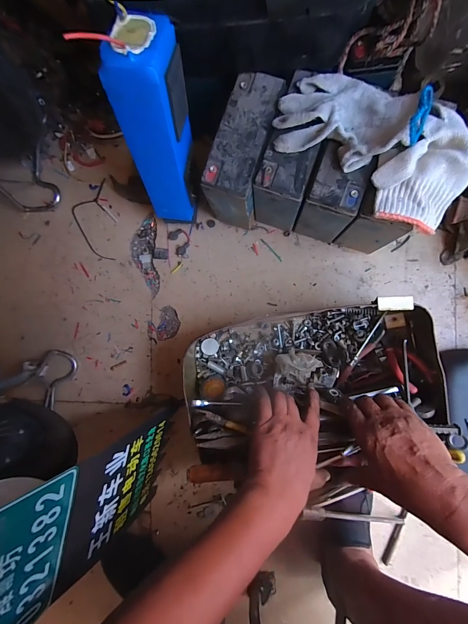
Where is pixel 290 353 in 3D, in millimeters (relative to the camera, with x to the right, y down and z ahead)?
(104, 78, 529)

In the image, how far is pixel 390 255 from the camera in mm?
553

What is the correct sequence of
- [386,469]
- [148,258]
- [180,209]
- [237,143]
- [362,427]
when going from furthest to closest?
[148,258] → [180,209] → [237,143] → [362,427] → [386,469]

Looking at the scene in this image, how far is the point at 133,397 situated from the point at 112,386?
50 millimetres

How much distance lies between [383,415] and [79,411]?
1.886 ft

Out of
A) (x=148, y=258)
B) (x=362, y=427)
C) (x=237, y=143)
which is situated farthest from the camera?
(x=148, y=258)

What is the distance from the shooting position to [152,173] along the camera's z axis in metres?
0.434

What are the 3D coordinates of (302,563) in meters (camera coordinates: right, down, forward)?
(0.137, 0.504, 0.570)

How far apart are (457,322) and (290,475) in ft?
1.458

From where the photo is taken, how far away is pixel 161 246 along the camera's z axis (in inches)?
23.50

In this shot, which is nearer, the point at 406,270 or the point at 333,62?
the point at 333,62

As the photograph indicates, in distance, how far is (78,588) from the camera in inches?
23.86

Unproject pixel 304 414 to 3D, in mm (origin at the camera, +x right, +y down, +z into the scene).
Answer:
(101, 148, 408)

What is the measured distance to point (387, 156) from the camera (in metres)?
0.390

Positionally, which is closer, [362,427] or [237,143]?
[362,427]

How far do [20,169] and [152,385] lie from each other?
54.3 cm

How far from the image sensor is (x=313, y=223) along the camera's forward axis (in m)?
0.495

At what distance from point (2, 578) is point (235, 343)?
41.5 centimetres

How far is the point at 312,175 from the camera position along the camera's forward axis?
1.325ft

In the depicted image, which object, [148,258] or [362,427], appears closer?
[362,427]

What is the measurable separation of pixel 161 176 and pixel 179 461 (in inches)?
21.77

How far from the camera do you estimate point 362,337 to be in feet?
1.608

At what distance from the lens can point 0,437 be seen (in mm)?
434
